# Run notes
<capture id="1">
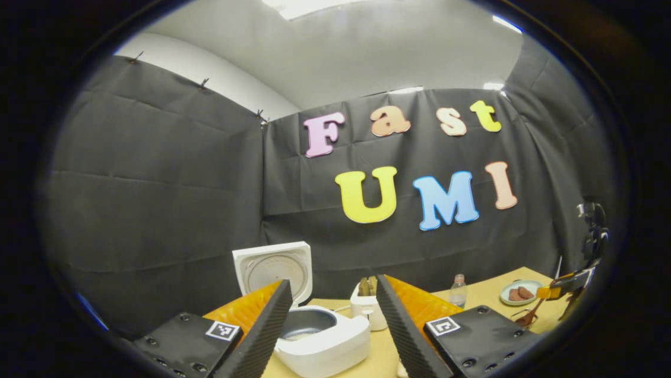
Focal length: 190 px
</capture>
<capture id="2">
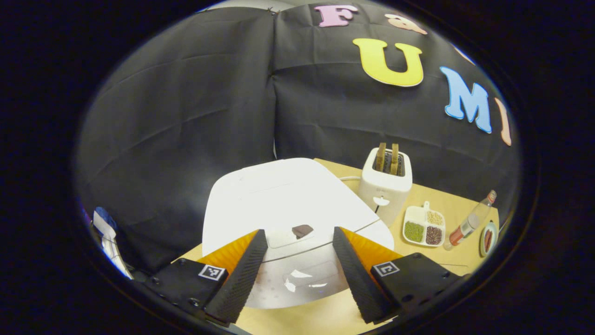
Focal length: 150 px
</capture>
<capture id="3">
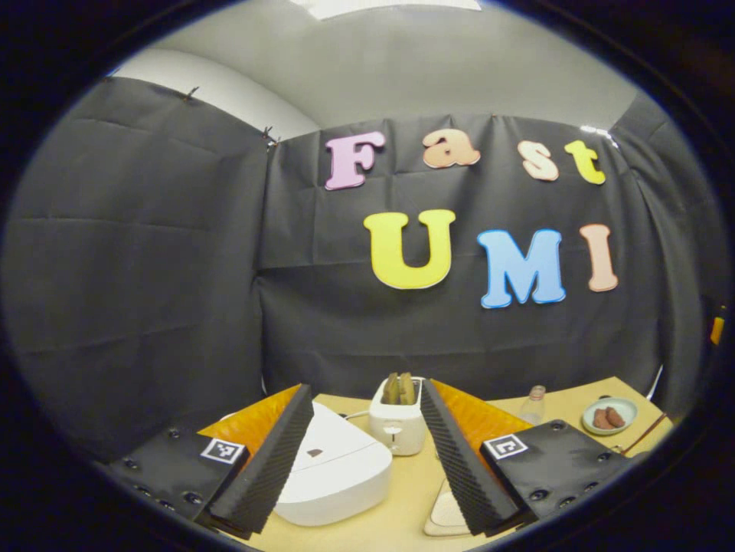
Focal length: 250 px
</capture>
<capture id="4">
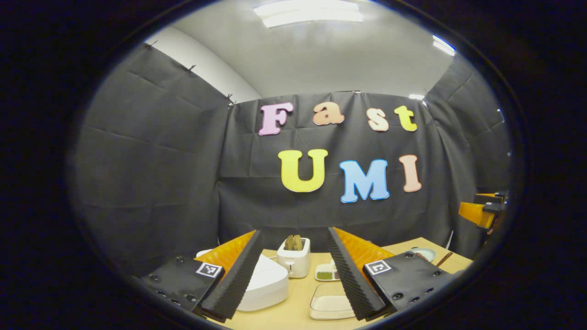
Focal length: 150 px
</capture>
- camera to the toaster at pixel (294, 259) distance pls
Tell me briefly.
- 16.8 inches from the camera.
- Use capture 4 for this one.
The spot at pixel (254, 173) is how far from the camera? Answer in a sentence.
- The camera is 36.2 inches from the spot at pixel (254, 173).
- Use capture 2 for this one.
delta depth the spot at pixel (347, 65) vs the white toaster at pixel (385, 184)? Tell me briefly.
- Something like 6.9 inches.
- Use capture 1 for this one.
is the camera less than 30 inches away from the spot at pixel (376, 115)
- no
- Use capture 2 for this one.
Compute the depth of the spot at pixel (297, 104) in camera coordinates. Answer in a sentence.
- The camera is 24.6 inches from the spot at pixel (297, 104).
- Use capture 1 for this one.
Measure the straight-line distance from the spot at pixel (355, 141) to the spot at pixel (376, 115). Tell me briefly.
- 10.2 inches
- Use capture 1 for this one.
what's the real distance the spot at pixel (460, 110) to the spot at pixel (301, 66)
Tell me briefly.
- Roughly 87.6 inches in a straight line.
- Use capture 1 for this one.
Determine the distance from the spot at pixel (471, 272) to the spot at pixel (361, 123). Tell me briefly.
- roughly 47.7 inches
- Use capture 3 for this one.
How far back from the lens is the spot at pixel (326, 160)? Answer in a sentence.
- It's about 34.3 inches away.
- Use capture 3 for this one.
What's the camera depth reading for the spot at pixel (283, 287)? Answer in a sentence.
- I'd estimate 34.4 inches.
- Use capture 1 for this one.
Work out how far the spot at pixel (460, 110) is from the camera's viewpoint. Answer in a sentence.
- It's about 37.2 inches away.
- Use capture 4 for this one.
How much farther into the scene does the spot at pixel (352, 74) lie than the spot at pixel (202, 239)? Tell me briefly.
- Roughly 44.4 inches farther from the camera.
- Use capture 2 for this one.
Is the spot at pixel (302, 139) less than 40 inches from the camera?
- yes
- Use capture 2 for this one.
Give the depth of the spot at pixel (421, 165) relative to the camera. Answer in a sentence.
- That's 17.5 inches.
